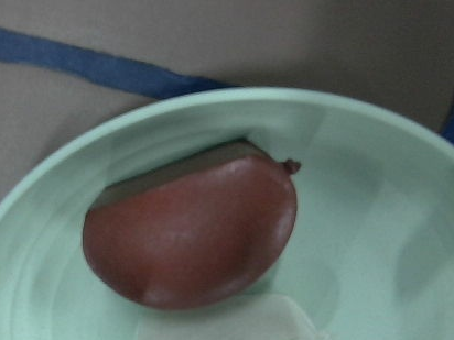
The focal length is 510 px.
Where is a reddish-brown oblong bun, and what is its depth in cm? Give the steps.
Position in the image: (182, 234)
Edge pixels: (93, 269), (295, 194)
Size in pixels = sqrt((295 - 93)**2 + (269 - 194)**2) = 215 px
Real size ~ 6.2 cm
Distance = focal length * real size / size in pixels = 510 * 6.2 / 215 = 14.7 cm
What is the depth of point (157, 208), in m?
0.139
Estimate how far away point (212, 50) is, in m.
0.159
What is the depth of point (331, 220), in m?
0.175
